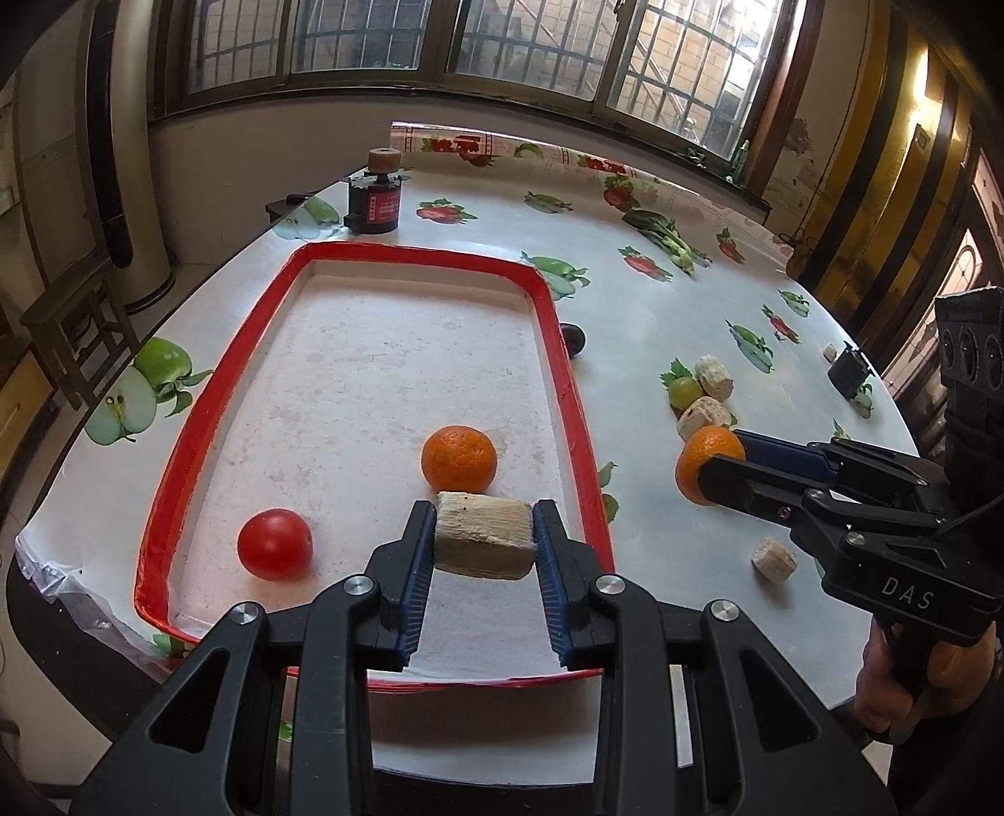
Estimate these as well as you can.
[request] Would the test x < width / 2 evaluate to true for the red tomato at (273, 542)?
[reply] Yes.
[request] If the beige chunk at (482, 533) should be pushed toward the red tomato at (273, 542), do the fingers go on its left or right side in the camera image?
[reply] Right.
